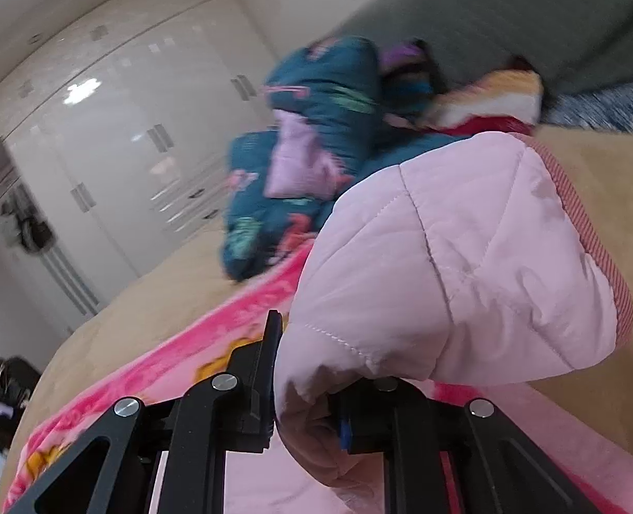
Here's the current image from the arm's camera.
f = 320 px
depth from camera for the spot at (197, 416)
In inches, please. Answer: 2.4 inches
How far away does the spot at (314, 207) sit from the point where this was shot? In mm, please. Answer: 769 millimetres
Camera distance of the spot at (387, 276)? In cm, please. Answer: 8.3 centimetres
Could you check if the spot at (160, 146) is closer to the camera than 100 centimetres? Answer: no
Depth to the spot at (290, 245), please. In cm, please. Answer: 72.1 centimetres
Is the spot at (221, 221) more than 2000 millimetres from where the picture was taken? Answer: no
